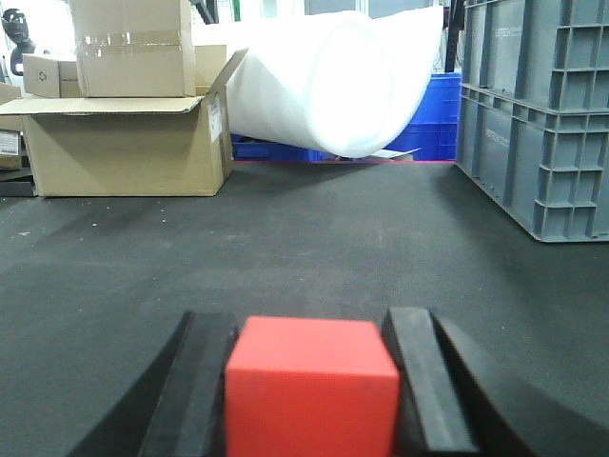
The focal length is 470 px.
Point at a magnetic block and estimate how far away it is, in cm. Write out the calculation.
Position in the image: (314, 383)
Opposite edges: (226, 387), (398, 387)
Size in pixels = 398 − 226 = 172 px
True size ≈ 3.2 cm
Distance = focal length × true size / size in pixels = 470 × 3.2 / 172 = 8.7 cm
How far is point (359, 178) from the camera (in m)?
1.233
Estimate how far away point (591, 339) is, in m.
0.562
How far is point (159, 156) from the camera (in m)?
1.128
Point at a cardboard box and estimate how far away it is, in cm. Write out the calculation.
Position in the image: (134, 43)
Opposite edges: (76, 48), (192, 48)
Size in pixels = 192 − 76 = 116 px
True size ≈ 24.9 cm
Distance = focal length × true size / size in pixels = 470 × 24.9 / 116 = 100.9 cm
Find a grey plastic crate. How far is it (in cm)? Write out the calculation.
Position in the image: (538, 161)
Opposite edges: (529, 231), (540, 110)
Size in pixels = √((540 − 529)² + (231 − 110)²) = 121 px
True size ≈ 21.1 cm
Distance = focal length × true size / size in pixels = 470 × 21.1 / 121 = 82.0 cm
